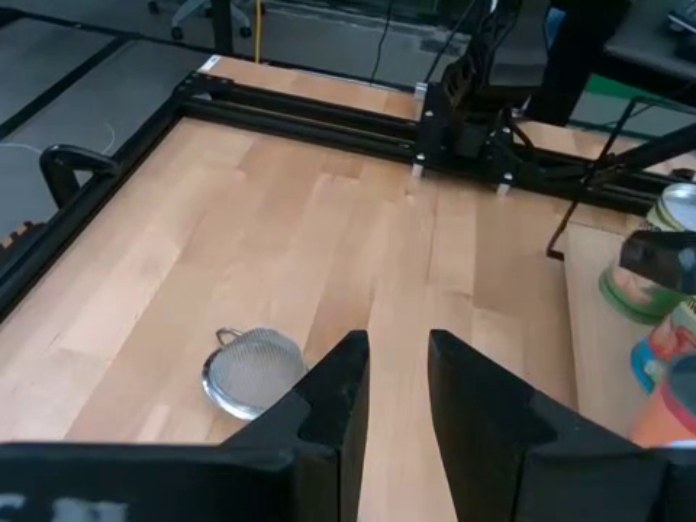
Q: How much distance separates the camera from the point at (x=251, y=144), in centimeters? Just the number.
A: 59
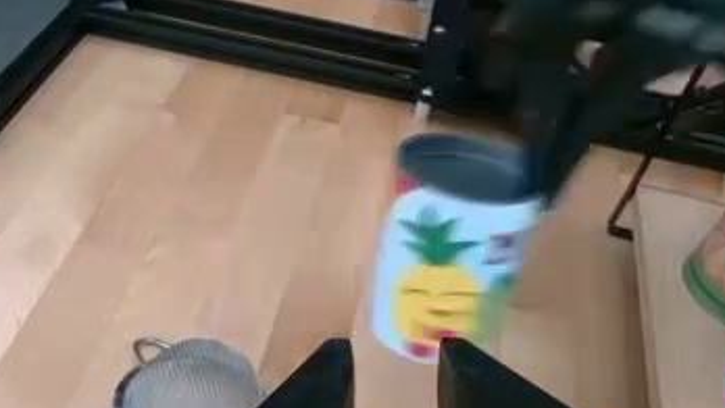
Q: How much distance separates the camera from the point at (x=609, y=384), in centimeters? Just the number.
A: 42
